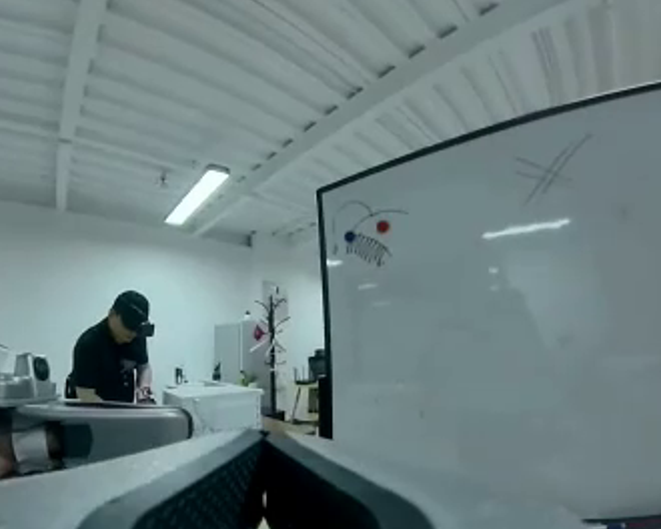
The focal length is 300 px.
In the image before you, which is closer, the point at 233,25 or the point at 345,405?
the point at 345,405

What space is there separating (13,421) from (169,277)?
3.688 m

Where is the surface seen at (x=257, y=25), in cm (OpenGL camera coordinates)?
(-34.9, 135.4, -142.8)

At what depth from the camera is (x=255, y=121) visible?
7.236 feet

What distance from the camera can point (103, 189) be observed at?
2627mm

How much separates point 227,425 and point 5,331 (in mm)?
2712

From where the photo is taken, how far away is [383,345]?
29.74 inches

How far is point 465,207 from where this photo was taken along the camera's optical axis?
2.324ft

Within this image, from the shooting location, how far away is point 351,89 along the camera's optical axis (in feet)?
6.614

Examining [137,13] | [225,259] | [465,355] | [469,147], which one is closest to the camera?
[465,355]

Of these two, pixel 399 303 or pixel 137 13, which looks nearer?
pixel 399 303

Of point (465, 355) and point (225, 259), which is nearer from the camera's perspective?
point (465, 355)

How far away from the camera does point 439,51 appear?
1652mm

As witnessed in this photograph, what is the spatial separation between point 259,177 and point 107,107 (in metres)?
1.466

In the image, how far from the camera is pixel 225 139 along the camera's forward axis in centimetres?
234.9

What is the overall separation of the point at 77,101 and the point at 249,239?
117.96 inches

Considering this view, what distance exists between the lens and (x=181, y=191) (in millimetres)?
2977

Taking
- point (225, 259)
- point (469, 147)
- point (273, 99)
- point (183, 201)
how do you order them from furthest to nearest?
point (225, 259)
point (183, 201)
point (273, 99)
point (469, 147)

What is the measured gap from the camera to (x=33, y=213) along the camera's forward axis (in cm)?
227.8

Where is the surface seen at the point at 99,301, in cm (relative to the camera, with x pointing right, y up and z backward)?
(-248.5, -38.9, -265.7)

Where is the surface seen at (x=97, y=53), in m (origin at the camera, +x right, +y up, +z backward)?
(-1.329, 1.326, -1.279)

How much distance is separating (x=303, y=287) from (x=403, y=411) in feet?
13.257

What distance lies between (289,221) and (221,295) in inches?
53.85
